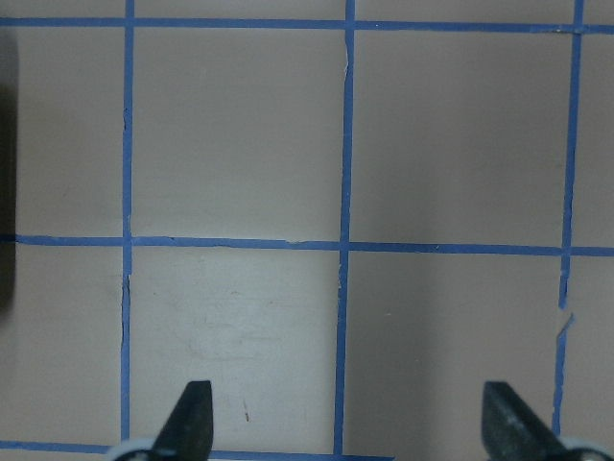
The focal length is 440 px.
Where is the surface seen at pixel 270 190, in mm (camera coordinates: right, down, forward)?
(-43, -46, 486)

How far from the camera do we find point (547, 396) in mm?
490

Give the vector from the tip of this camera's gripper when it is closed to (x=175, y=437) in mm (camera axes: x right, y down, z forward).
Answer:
(-46, -6, -48)

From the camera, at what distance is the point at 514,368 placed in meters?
0.490

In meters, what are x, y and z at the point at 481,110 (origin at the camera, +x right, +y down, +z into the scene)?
(0.185, -0.131, 0.479)

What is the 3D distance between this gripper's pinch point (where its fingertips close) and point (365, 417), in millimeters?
368

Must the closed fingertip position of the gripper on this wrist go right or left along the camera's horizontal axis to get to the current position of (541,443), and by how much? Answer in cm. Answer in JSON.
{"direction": "right", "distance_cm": 4.5}

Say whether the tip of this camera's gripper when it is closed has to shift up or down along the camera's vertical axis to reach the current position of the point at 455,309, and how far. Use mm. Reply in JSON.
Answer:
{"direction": "down", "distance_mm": 27}

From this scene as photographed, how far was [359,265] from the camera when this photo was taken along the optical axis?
0.488 meters

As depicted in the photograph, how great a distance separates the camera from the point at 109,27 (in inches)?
18.96

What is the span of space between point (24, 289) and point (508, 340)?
539mm

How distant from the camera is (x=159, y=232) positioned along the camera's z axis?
490 mm

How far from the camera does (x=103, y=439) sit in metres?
0.500

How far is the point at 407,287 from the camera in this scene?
48.8 cm

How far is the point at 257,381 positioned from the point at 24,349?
264 mm

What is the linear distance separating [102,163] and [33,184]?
81 millimetres

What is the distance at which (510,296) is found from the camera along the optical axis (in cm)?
48.6

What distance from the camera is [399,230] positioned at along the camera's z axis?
0.486 metres

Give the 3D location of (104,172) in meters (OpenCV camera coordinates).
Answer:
(-0.225, -0.066, 0.488)

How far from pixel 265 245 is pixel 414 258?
0.540 ft

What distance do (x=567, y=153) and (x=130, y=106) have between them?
1.560 ft

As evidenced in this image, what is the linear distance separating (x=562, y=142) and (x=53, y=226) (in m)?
0.563
